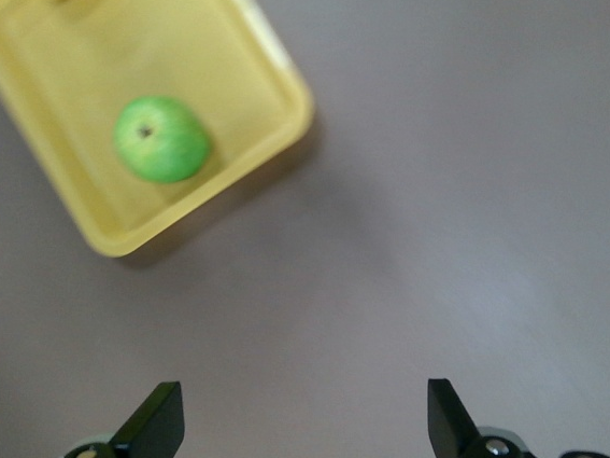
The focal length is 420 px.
Tell me which way, left or right, the TCP should go for the tray at (190, 39). Left.
Left or right: where is the green apple at (161, 139) relative to the jaws? Left.
What's the distance from my viewpoint to the green apple at (161, 139)? About 35.5 centimeters.
